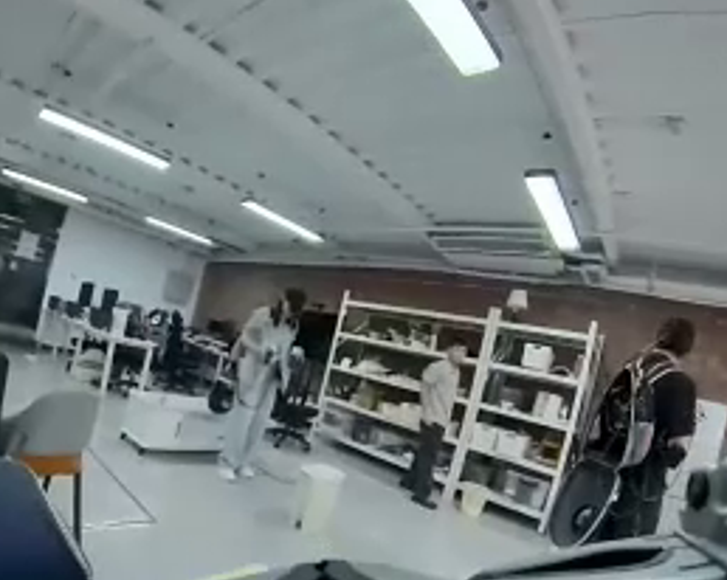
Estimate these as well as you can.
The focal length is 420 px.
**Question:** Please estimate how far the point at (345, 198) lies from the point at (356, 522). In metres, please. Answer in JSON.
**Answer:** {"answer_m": 3.35}

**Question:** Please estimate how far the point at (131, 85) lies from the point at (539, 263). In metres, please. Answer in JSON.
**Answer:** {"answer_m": 4.22}

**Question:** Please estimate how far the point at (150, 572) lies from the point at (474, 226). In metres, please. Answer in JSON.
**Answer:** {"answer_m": 4.25}

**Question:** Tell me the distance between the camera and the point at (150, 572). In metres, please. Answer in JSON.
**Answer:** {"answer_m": 1.46}

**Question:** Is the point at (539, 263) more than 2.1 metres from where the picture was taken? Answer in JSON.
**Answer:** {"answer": true}

